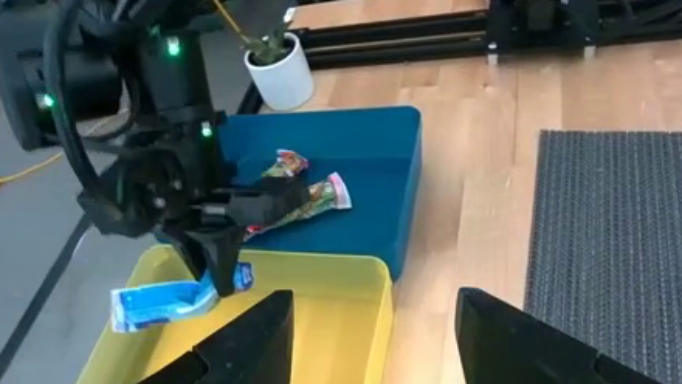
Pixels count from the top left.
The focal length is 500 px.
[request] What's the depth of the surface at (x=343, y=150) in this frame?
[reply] I'd estimate 60.4 cm.
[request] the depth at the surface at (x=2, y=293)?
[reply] Close to 188.6 cm.
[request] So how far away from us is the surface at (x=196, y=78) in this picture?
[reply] Depth: 33.5 cm.
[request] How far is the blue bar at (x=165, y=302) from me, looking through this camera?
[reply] Estimated at 38.4 cm.
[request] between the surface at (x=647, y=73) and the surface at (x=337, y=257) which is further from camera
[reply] I think the surface at (x=647, y=73).
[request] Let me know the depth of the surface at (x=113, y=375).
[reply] Depth: 44.3 cm.
